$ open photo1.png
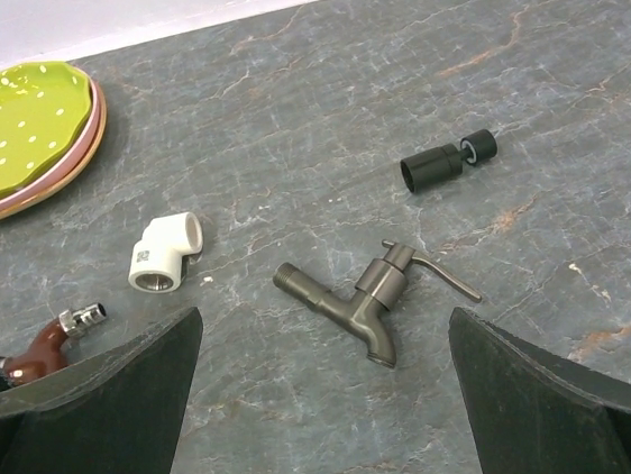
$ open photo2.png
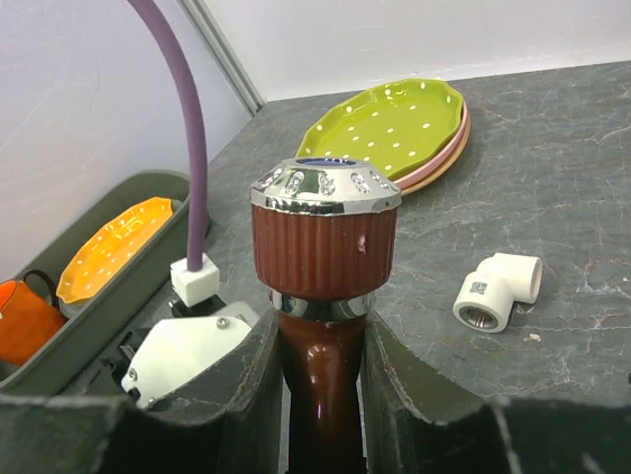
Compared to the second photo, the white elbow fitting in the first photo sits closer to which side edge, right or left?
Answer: left
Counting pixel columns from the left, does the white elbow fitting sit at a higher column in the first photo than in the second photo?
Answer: no
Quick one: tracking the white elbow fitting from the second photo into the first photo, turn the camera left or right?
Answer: left
